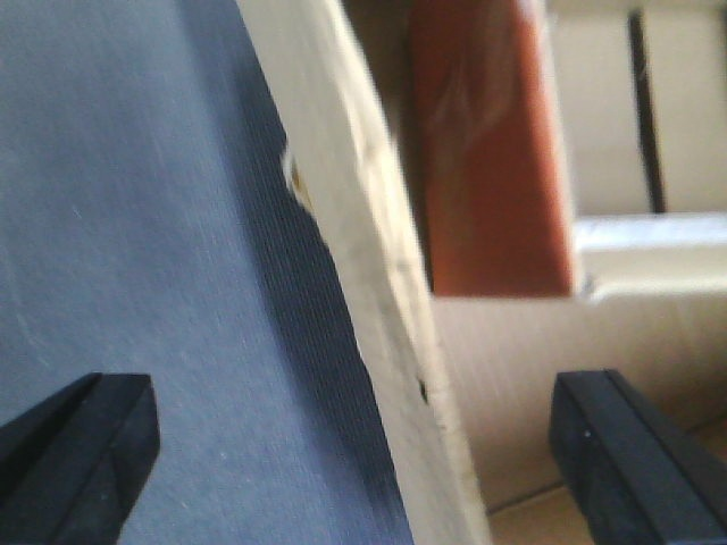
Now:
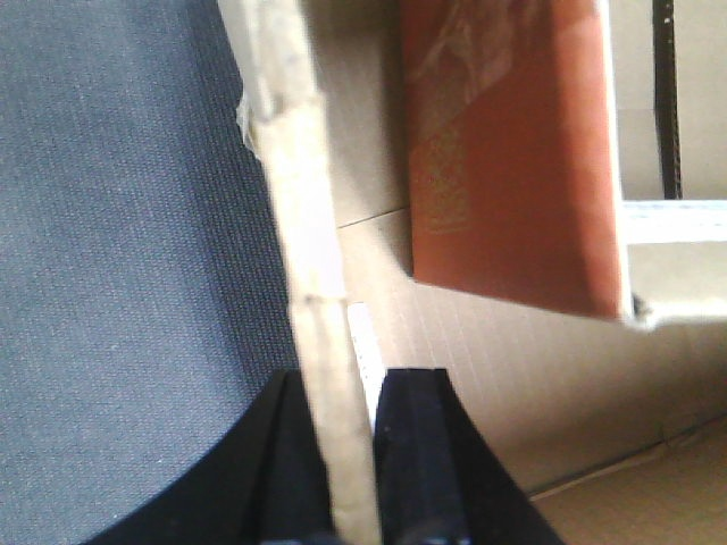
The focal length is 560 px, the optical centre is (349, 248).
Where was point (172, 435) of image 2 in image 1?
[243, 432]
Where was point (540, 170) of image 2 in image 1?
moved
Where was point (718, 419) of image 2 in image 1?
out of view
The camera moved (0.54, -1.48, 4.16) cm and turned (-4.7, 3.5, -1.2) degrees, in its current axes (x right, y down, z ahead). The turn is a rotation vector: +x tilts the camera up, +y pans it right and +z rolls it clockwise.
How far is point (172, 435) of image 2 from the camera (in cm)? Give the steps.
In image 1: (243, 432)
Lens distortion: small
Without the rotation = (243, 432) rotated by (4.7, -3.5, 1.2) degrees = (207, 382)
Shift in y = 382 − 435 = -53 px
Pixels from centre = 382 − 248 = 134 px
Depth = (focal length × move down − pixels from centre × move ahead) / shift = (560 × (-1.48) − 134 × 4.16) / (-53) = (-828.8 − 557.44) / (-53) = -1386.24 / (-53) = 26.2 cm
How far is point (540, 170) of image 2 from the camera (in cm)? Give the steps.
In image 1: it moved, so can't triangulate
Depth ≈ 12.2 cm
